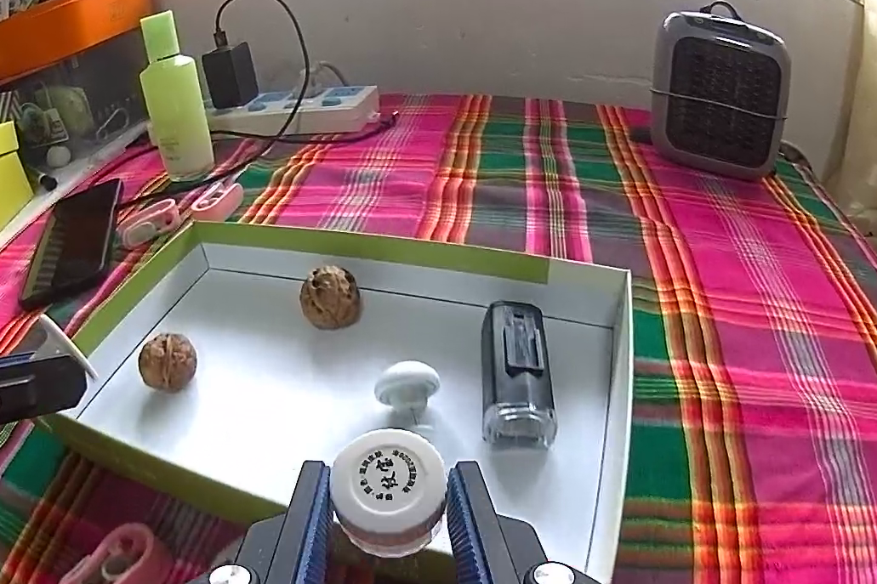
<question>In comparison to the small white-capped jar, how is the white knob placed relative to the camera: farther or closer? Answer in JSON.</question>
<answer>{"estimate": "farther"}</answer>
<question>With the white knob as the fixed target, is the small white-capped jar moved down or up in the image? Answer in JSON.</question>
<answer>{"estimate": "up"}</answer>
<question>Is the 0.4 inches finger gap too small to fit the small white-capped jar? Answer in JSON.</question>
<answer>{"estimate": true}</answer>
